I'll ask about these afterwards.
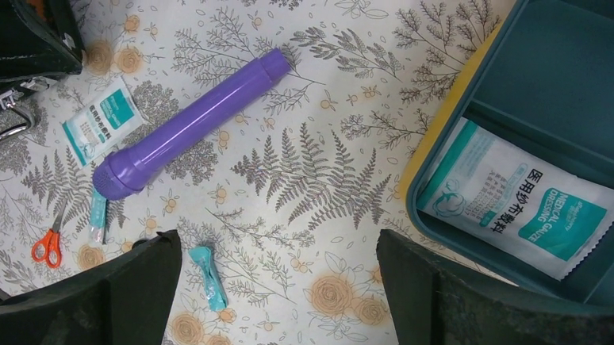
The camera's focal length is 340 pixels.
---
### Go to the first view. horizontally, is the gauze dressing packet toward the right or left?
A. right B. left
A

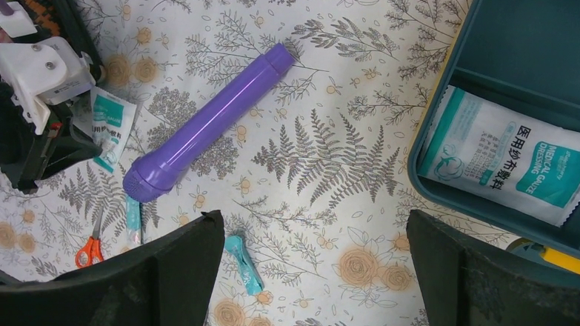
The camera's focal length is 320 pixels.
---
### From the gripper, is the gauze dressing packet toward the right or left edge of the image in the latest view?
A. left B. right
B

